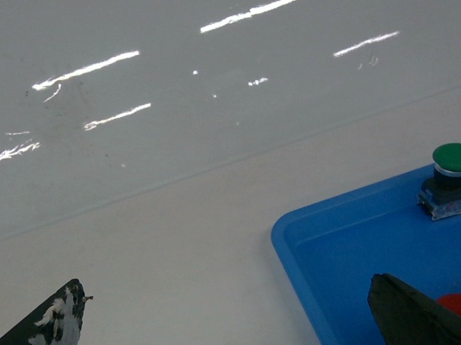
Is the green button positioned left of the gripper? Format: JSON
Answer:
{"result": false}
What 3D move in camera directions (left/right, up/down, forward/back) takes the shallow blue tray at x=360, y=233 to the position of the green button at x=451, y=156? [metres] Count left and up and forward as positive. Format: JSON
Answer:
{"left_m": -0.059, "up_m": 0.075, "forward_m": -0.055}
